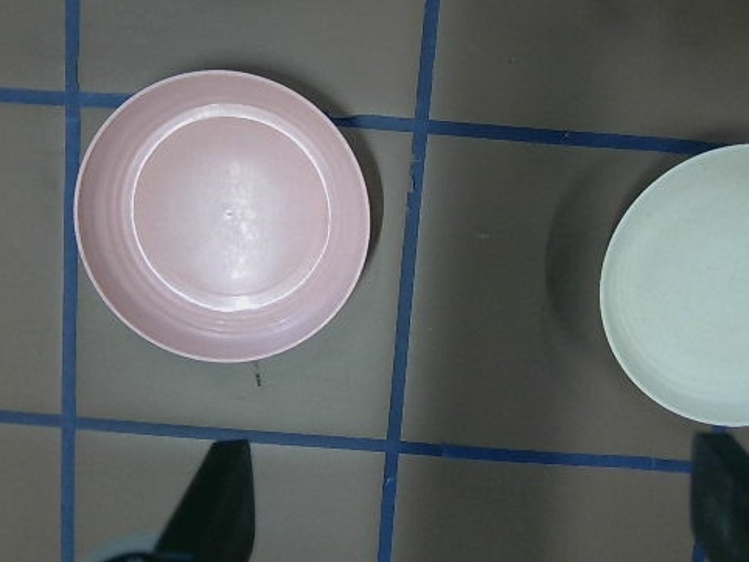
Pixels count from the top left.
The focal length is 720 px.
lateral delta fingertips to the pale pink plate at (222,215)
In cm, please. No need to be exact. Just the number. Use signs: + is right. -15
lateral delta fingertips to the cream-white plate at (746,283)
In cm, please. No need to be exact. Just the number. Positive means right. 22
With 70 centimetres more along my pointing direction, would I still be short of the pale pink plate at (222,215)? No
